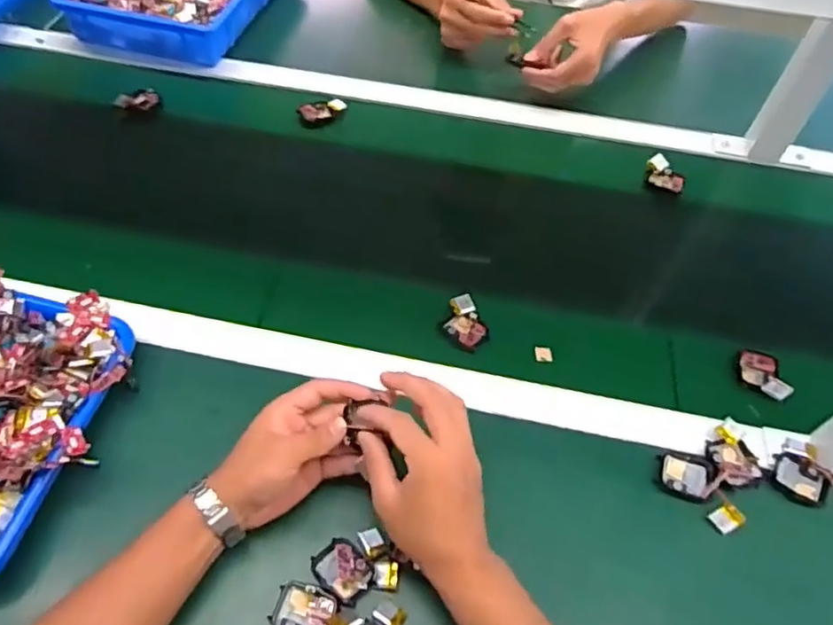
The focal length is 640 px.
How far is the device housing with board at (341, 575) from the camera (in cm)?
49.5
